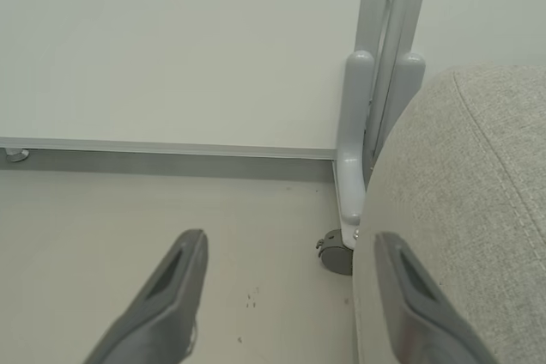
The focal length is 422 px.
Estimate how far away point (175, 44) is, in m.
0.575
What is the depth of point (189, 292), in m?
0.092
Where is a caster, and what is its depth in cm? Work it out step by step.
Location: (335, 253)
Endpoints: (325, 235), (346, 275)
Size in pixels = sqrt((346 - 325)**2 + (275 - 235)**2) = 45 px
Actual size ~ 6.1 cm
Distance from the camera = focal length * actual size / size in pixels = 422 * 6.1 / 45 = 57.2 cm
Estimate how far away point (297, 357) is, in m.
0.484
